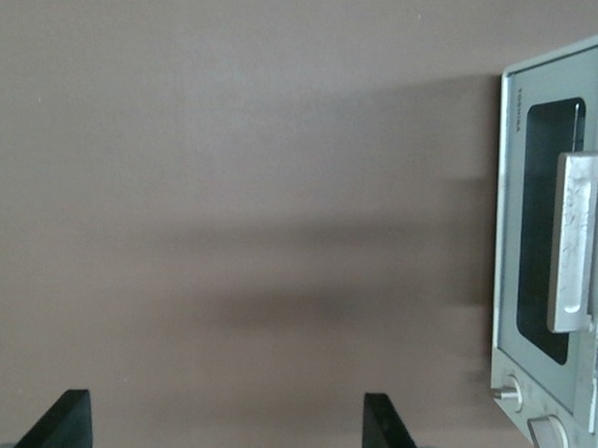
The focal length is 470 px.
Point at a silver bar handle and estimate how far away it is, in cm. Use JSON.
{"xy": [580, 169], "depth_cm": 32.4}
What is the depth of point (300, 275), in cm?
53.9
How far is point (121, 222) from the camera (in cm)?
53.1
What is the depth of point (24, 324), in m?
0.55
